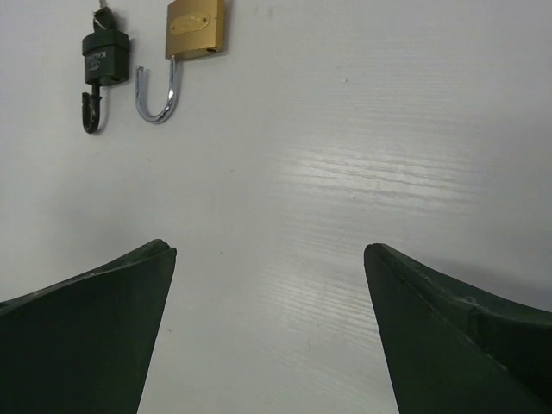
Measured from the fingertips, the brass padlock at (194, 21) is 24.0 cm away.
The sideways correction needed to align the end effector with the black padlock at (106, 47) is 17.4 cm to the left.
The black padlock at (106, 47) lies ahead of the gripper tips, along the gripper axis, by 26.9 cm.
